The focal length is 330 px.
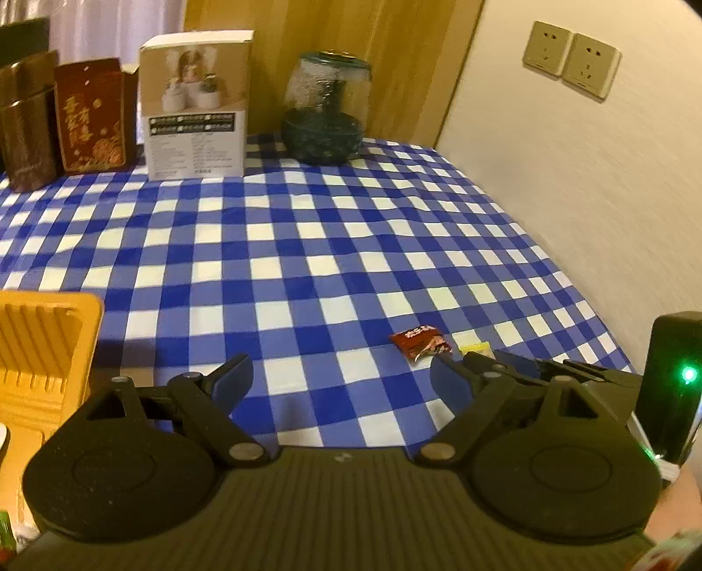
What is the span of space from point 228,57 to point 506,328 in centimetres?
41.8

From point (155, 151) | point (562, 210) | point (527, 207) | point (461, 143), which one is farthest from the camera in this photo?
point (461, 143)

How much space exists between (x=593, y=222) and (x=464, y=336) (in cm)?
27.7

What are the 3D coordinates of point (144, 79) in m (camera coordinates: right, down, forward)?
(-0.227, -0.228, 0.276)

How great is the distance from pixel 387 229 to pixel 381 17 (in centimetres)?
38.1

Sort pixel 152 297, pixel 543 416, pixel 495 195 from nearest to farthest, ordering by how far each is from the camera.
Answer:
pixel 543 416, pixel 152 297, pixel 495 195

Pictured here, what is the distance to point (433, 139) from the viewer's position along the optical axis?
63.7 centimetres

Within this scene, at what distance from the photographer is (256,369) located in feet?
0.73

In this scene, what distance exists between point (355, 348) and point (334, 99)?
34.0 cm

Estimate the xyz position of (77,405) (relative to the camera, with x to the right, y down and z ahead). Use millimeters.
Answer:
(-130, 63, 112)

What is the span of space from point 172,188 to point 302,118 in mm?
203

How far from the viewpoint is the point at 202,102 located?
320 millimetres

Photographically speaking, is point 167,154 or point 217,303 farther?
point 167,154

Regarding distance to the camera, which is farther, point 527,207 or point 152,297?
point 527,207

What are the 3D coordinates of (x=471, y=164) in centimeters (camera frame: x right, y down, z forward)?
(25.0, -21.6, 56.6)

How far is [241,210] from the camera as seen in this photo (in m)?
0.35

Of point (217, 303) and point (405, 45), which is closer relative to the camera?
point (217, 303)

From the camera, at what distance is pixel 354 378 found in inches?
9.19

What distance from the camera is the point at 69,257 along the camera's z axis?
247mm

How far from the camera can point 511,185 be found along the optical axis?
0.48 meters

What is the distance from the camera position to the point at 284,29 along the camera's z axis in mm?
393

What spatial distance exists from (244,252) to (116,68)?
298 millimetres

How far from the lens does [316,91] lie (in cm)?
39.4
